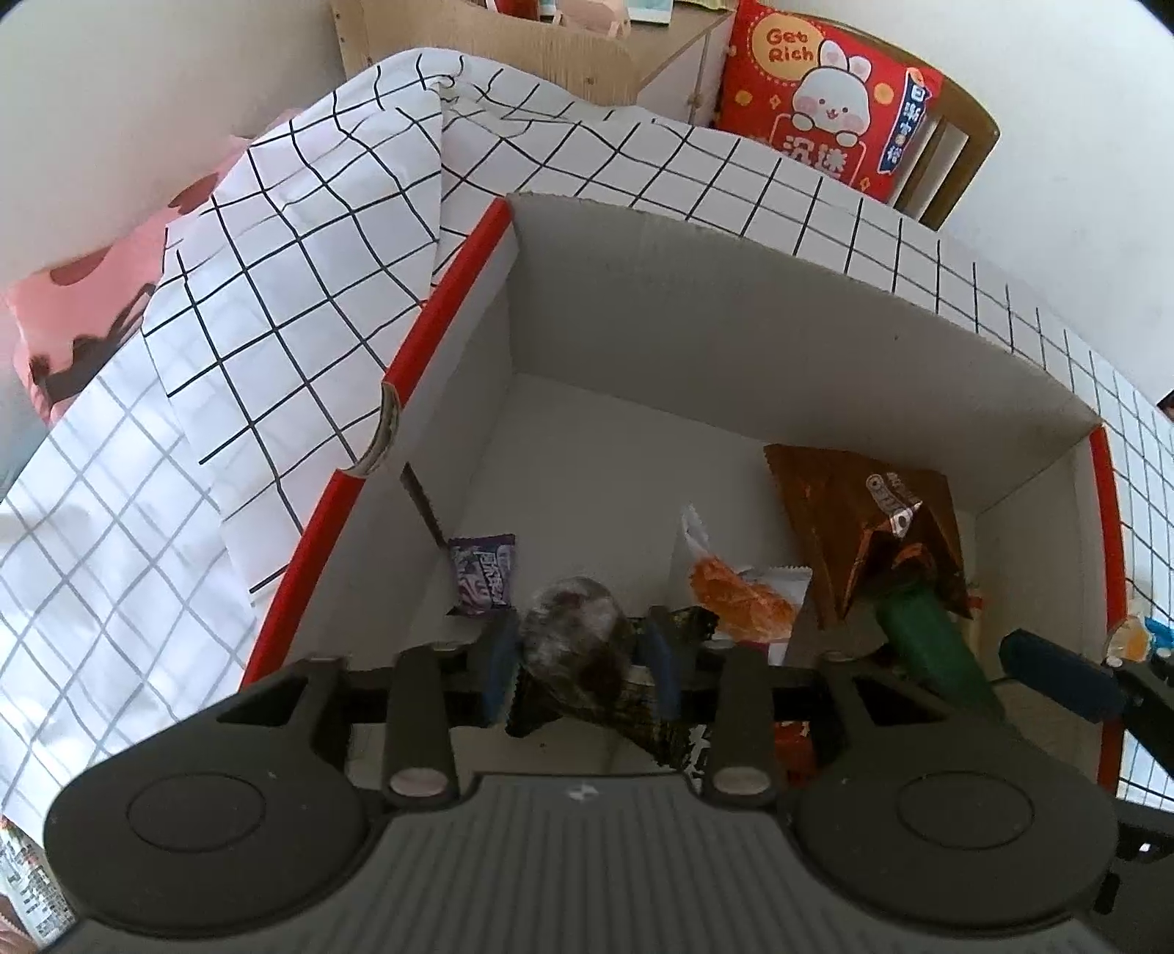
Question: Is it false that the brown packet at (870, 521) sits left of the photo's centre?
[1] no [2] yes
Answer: [2] yes

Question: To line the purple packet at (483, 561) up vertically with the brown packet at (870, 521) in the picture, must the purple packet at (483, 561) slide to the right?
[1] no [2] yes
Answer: [2] yes

